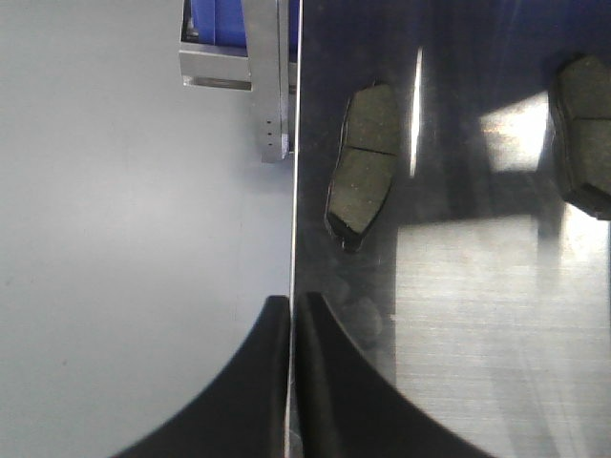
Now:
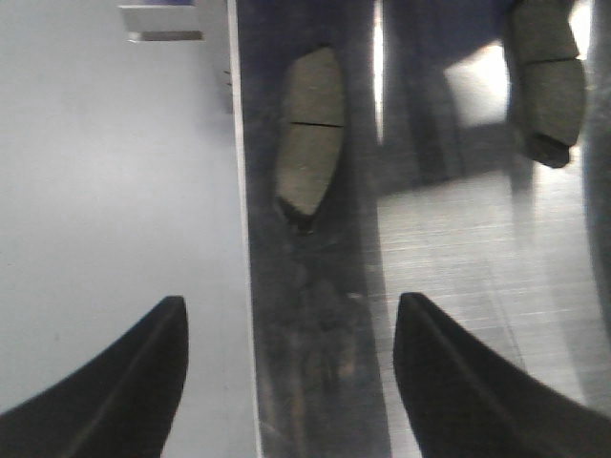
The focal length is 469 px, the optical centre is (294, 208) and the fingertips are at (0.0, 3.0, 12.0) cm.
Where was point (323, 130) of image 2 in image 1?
[377, 156]
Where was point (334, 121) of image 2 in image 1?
[388, 149]
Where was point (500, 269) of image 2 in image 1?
[517, 310]
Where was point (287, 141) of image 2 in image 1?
[343, 163]
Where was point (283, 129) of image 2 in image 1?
[338, 152]
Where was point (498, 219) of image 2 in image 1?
[523, 261]
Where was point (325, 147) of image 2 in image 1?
[378, 172]
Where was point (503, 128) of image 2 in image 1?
[535, 176]
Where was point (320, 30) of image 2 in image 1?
[378, 70]
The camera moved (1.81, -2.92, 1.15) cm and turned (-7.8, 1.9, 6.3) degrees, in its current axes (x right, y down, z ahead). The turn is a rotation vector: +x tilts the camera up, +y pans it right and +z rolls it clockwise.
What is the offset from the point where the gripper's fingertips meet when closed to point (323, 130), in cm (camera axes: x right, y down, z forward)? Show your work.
Same point in image 1: (377, 156)
Lens distortion: small
Without the rotation = (377, 156) rotated by (7.8, -1.9, -6.3) degrees = (353, 82)
Shift in y = 82 - 130 = -48 px
Pixels from centre = 82 - 208 = -126 px
Depth = (focal length × move down - pixels from centre × move ahead) / shift = (469 × (-2.92) - (-126) × 1.15) / (-48) = (-1369.48 - (-144.9)) / (-48) = -1224.58 / (-48) = 25.5 cm
Right of the camera = (x - centre x) × depth / focal length = (323 - 294) × 25.5 / 469 = 1.6 cm
Down from the camera = (y - centre y) × depth / focal length = (130 - 208) × 25.5 / 469 = -4.2 cm
Offset = (right, down, depth) - fingertips = (1.6, -4.2, 25.5) - (0.0, 3.0, 12.0) = (1.6, -7.2, 13.5) cm
If I closed now, would that point be between the fingertips? no
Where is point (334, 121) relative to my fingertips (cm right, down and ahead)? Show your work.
Same point in image 1: (388, 149)
Lens distortion: small
Without the rotation = (388, 149) rotated by (7.8, -1.9, -6.3) degrees = (364, 74)
Shift in y = 74 - 121 = -47 px
Pixels from centre = 74 - 208 = -134 px
Depth = (focal length × move down - pixels from centre × move ahead) / shift = (469 × (-2.92) - (-134) × 1.15) / (-47) = (-1369.48 - (-154.1)) / (-47) = -1215.38 / (-47) = 25.9 cm
Right of the camera = (x - centre x) × depth / focal length = (334 - 294) × 25.9 / 469 = 2.2 cm
Down from the camera = (y - centre y) × depth / focal length = (121 - 208) × 25.9 / 469 = -4.8 cm
Offset = (right, down, depth) - fingertips = (2.2, -4.8, 25.9) - (0.0, 3.0, 12.0) = (2.2, -7.8, 13.9) cm
If I closed now, would that point be between the fingertips? no
